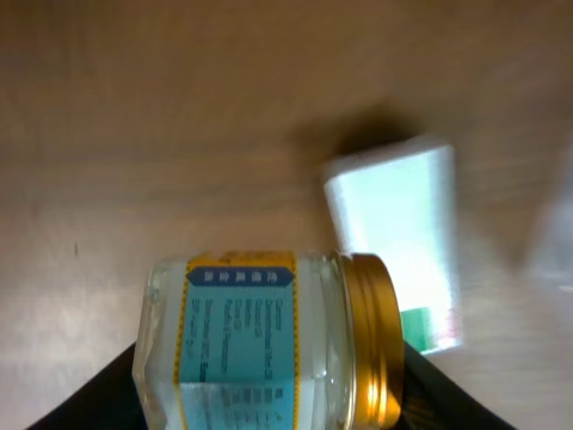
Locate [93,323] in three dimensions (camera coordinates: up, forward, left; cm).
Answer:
(-6.6, 23.2, 11.8)

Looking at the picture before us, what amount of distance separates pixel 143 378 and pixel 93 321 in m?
0.19

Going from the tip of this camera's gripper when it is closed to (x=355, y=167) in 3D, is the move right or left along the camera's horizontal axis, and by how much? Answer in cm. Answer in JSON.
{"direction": "right", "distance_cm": 3.4}

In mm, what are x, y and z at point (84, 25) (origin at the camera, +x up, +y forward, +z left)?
(83, 166, 89)

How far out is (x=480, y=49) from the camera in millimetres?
176

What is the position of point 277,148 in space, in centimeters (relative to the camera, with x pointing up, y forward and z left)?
(3.3, 19.2, 0.5)

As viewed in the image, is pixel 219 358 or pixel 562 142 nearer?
pixel 219 358

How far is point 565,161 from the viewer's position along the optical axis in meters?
0.20

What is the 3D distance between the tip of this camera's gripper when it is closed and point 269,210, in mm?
116

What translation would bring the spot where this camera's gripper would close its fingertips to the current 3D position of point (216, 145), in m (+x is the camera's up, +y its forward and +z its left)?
(0.068, 0.095, 0.030)

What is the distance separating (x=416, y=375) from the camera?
7.1cm

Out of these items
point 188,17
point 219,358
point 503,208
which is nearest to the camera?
point 219,358

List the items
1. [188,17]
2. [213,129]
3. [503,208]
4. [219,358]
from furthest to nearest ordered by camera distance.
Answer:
[503,208] > [213,129] > [188,17] > [219,358]

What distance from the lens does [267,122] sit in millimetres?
186

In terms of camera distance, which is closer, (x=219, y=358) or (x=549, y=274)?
(x=219, y=358)

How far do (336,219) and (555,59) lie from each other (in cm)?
12.4

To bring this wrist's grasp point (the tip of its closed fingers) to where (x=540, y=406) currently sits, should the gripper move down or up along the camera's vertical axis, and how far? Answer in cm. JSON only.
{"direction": "down", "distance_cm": 10.0}

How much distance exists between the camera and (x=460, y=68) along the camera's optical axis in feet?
0.59

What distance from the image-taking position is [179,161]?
0.19 m

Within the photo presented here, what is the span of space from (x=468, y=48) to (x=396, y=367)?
15.7 centimetres

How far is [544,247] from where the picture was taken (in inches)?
8.65

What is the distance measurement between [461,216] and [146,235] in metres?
0.17

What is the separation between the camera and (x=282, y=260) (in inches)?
3.05

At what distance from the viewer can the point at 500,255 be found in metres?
0.22

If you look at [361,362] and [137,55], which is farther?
[137,55]

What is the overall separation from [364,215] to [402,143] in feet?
0.14

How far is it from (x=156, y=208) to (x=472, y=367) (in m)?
0.22
